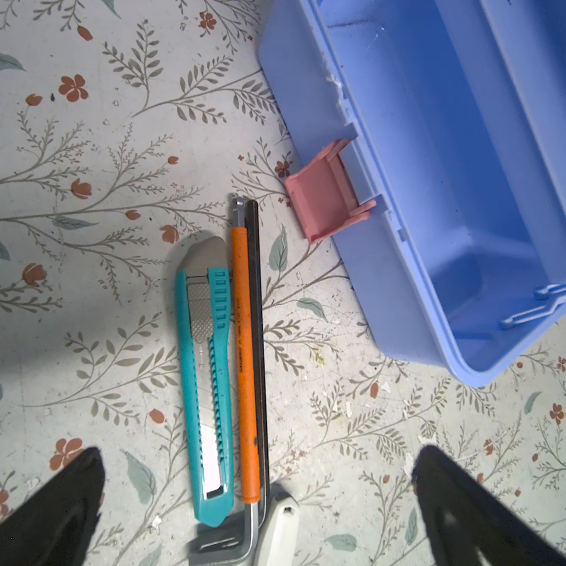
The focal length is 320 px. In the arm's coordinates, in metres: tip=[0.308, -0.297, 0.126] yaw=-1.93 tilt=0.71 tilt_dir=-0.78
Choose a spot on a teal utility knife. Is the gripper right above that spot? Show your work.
Teal utility knife: pixel (205, 373)
Going straight down, the gripper lands at: (200, 406)
Error right in the image: about 0.004 m
Error up in the image: about 0.017 m
Image right, in the arm's axes = (cos(yaw), sin(yaw)) = (cos(-1.93), sin(-1.93)) = (-0.352, -0.936)
Image up, in the arm's axes = (-sin(yaw), cos(yaw)) = (0.936, -0.352)
Move = error right * image right + error up * image up = 0.004 * (-0.352, -0.936) + 0.017 * (0.936, -0.352) = (0.015, -0.010) m
New position = tip + move = (0.308, -0.297) + (0.015, -0.010) = (0.323, -0.307) m
Distance to move = sqrt(0.015^2 + (-0.010)^2) = 0.018 m
Lined up (within 0.02 m)? 0.018 < 0.02, so yes
